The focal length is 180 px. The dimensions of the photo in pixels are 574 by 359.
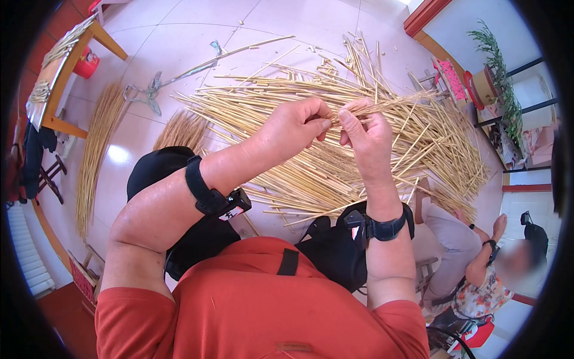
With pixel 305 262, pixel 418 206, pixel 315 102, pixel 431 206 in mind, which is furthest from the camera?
pixel 418 206

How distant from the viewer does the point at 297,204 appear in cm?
65.7

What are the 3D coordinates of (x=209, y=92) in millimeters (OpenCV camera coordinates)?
(-307, -318, 643)

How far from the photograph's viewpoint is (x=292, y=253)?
0.349 m

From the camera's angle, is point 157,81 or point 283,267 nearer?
point 283,267

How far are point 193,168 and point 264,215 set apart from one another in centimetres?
48.9

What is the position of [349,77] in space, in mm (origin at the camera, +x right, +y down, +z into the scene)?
(292, -437, 737)

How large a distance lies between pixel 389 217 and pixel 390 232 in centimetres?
3.0

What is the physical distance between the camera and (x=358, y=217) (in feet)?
0.888

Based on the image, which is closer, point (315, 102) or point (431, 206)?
point (315, 102)

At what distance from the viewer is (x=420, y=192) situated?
2.381ft

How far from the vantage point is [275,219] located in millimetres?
668

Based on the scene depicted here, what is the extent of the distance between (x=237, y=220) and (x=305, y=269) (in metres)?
0.388

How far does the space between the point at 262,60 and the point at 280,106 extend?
0.634 meters

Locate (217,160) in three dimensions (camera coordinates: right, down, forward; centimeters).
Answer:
(-8.0, -1.3, 20.3)

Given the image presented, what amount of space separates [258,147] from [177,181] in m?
0.107

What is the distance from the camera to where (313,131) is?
0.723 ft

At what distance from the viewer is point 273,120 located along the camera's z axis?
209 millimetres

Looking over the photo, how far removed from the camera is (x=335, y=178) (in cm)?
67.6

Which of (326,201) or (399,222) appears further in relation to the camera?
(326,201)

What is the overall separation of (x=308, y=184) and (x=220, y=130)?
39.0 cm

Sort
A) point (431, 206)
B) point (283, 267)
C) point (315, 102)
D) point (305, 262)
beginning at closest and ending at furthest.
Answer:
point (315, 102)
point (283, 267)
point (305, 262)
point (431, 206)

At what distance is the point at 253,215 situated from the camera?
2.158 feet
